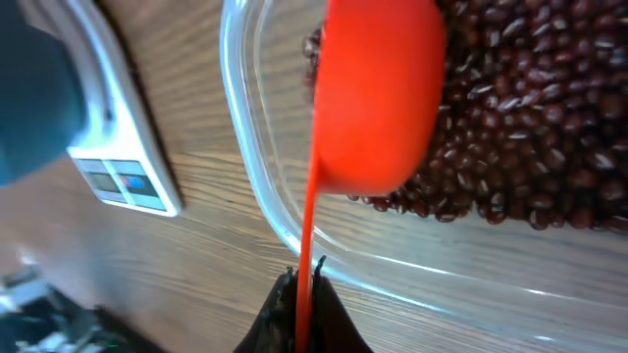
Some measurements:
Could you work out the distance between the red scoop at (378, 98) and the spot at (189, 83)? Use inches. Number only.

7.5

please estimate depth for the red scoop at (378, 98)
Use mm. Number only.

82

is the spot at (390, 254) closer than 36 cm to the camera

yep

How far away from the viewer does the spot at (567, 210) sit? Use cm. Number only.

10.2

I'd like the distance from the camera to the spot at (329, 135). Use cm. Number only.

8.2

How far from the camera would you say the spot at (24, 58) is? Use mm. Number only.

199

